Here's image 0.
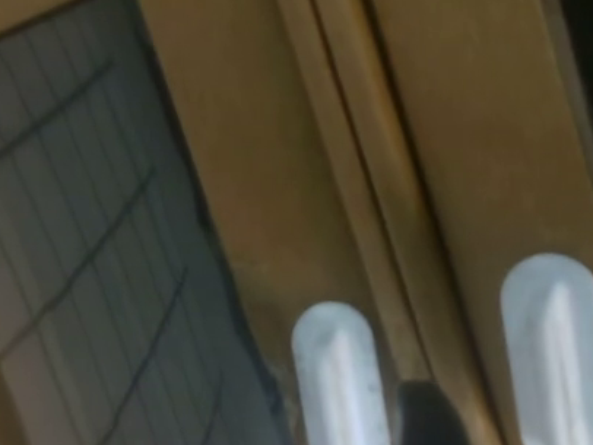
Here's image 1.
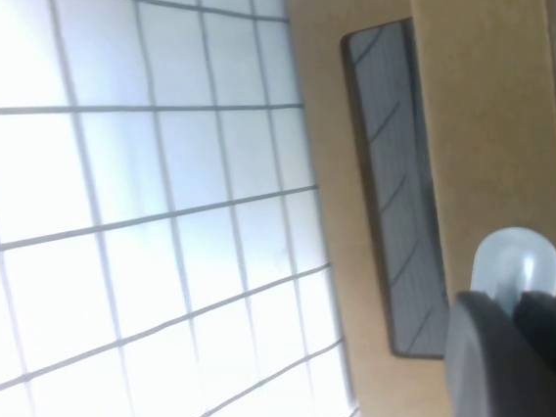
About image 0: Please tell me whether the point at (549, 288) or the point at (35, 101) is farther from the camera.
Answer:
point at (35, 101)
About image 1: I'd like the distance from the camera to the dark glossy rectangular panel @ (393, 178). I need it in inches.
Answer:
12.9
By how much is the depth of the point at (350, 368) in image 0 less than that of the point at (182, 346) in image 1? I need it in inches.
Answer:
4.0
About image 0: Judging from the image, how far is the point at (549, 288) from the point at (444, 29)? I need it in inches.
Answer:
1.9
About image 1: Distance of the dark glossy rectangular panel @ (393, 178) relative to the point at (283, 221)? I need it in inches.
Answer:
2.6
